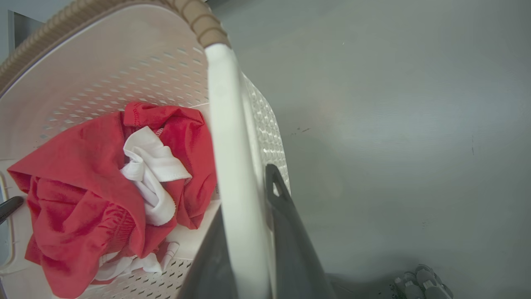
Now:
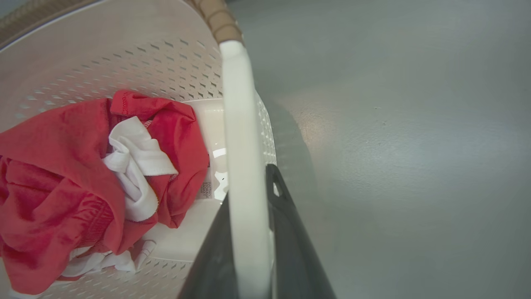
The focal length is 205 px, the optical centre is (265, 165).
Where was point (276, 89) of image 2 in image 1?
[295, 18]
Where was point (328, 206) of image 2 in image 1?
[332, 77]
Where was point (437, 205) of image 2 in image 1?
[393, 60]
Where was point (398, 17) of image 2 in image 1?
out of view
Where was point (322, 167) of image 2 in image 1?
[326, 56]
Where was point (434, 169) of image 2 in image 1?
[389, 40]
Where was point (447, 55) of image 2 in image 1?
out of view
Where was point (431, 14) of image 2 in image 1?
out of view
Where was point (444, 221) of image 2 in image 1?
[399, 67]
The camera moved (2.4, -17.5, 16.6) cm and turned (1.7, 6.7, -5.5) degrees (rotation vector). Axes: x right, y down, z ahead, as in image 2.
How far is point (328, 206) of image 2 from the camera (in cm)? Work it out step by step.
Same point in image 1: (332, 77)
Lens distortion: small
With the camera's turn undone = (332, 77) rotated by (-1.7, -6.7, 5.5) degrees = (313, 92)
Disparity in y = 92 - 206 = -114 px
Pixels from centre = 92 - 165 = -73 px
Depth = (focal length * move down - pixels from centre * move ahead) / disparity = (205 * (-17.5) - (-73) * 16.6) / (-114) = (-3587.5 - (-1211.8)) / (-114) = -2375.7 / (-114) = 20.8 cm
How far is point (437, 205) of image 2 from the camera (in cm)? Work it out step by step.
Same point in image 1: (393, 60)
Lens distortion: small
With the camera's turn undone = (393, 60) rotated by (-1.7, -6.7, 5.5) degrees = (369, 85)
Disparity in y = 85 - 205 = -120 px
Pixels from centre = 85 - 165 = -80 px
Depth = (focal length * move down - pixels from centre * move ahead) / disparity = (205 * (-17.5) - (-80) * 16.6) / (-120) = (-3587.5 - (-1328)) / (-120) = -2259.5 / (-120) = 18.8 cm
